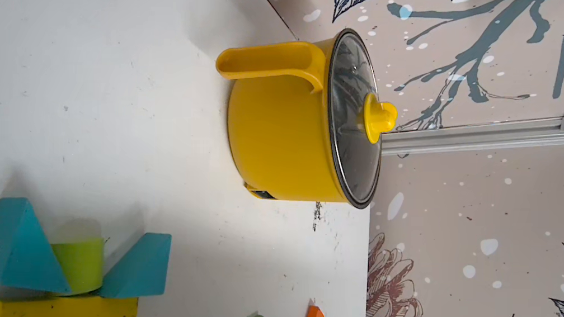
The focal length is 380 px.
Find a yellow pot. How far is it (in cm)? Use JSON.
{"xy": [308, 117], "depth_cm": 33.7}
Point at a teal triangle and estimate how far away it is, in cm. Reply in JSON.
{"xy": [17, 259], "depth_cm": 19.1}
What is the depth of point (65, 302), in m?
0.225
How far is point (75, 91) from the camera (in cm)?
25.4
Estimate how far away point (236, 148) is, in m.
0.393
